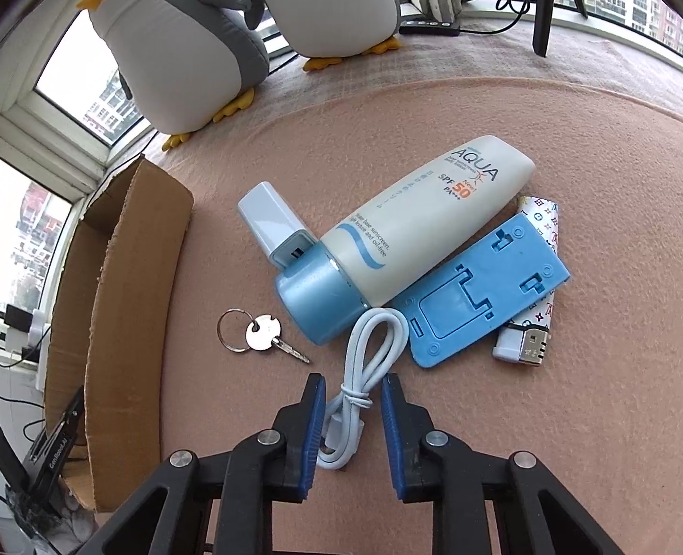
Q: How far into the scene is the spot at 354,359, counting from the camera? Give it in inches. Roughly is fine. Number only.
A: 4
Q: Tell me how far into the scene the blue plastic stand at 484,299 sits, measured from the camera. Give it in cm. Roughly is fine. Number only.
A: 11
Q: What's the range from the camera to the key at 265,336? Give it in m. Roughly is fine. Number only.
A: 0.15
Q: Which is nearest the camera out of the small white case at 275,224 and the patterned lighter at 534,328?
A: patterned lighter
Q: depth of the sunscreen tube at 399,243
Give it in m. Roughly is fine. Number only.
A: 0.12
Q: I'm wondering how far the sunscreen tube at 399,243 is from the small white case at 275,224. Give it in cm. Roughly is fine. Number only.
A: 6
